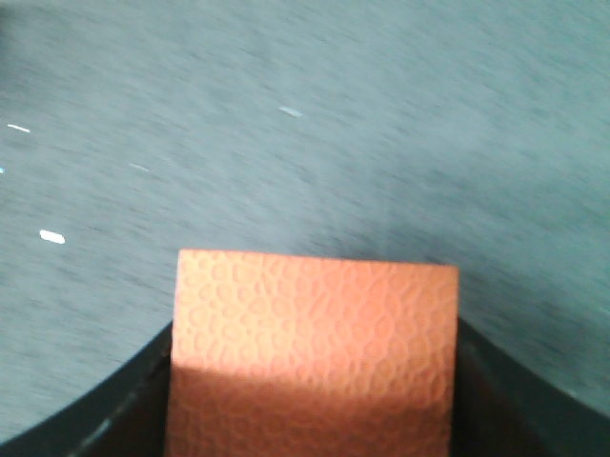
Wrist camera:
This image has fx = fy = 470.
Judging by eye, pixel column 422, row 334 is 0.092 m from the camera.
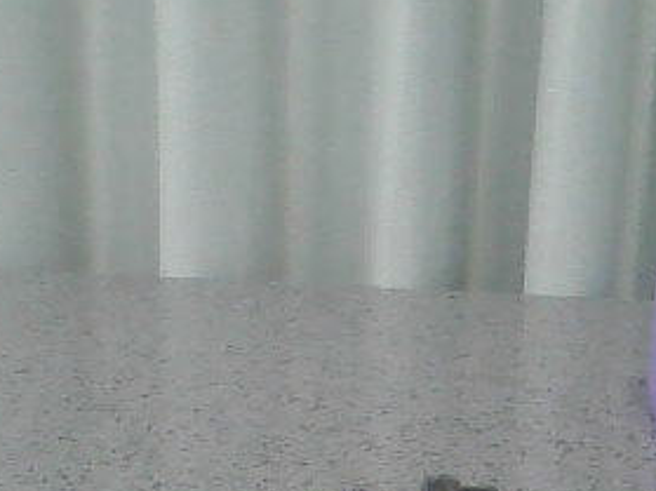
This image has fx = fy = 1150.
Judging by eye, pixel column 624, row 285 is 0.721 m from the camera.
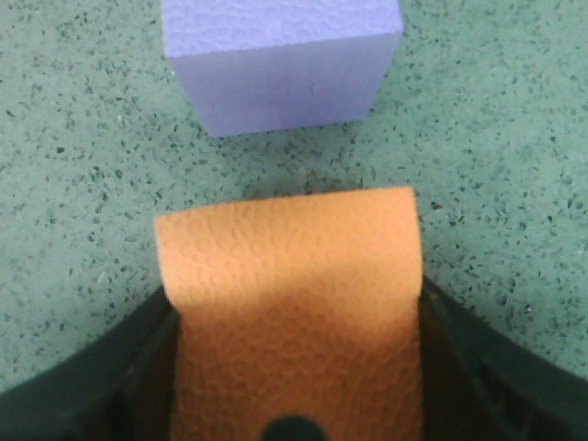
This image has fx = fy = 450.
Judging by eye, pixel column 374, row 360 is 0.099 m from the camera.
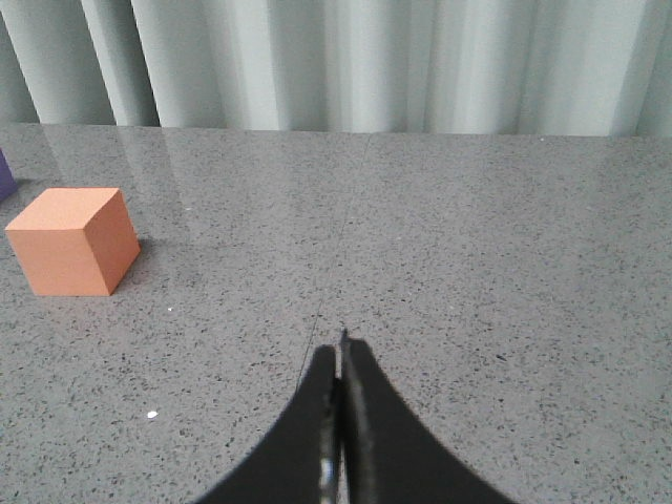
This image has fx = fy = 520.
Judging by eye, pixel column 238, row 282 is 0.402 m from the camera.
